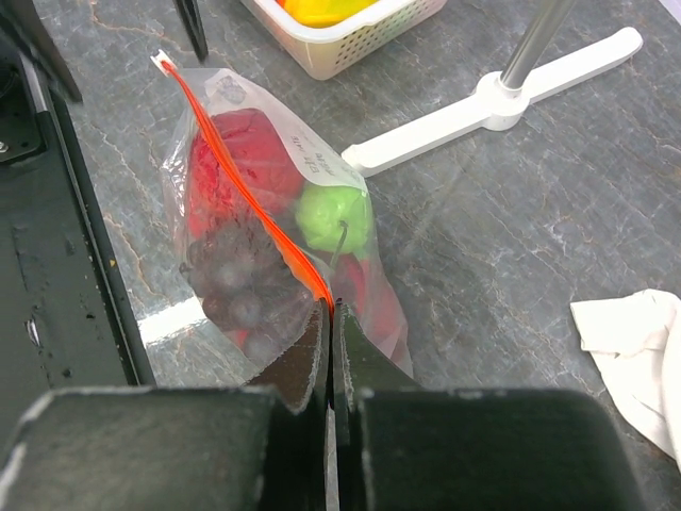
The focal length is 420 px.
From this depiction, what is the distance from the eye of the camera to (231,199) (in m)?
0.22

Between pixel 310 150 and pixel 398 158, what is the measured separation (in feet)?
0.68

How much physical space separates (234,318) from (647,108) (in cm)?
51.2

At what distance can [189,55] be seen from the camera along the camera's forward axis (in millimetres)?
467

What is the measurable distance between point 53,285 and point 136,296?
7.8cm

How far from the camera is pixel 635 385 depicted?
35.9cm

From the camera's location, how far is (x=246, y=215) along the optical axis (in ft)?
0.70

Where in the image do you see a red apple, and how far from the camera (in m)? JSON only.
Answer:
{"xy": [239, 160], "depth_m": 0.221}

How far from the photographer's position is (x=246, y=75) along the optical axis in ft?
1.51

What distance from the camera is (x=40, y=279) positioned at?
0.38m

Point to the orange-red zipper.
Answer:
(250,202)

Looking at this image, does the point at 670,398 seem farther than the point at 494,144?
No

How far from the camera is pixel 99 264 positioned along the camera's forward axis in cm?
39.3

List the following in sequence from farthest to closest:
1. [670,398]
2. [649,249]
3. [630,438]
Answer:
[649,249]
[630,438]
[670,398]

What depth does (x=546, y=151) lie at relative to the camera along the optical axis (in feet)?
1.45

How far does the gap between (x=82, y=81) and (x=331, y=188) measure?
395 millimetres

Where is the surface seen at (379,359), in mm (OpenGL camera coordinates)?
(9, -23, -95)

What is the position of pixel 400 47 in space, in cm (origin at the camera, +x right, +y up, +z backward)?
(7.2, 24.3, -48.0)

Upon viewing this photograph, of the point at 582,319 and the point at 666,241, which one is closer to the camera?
the point at 582,319
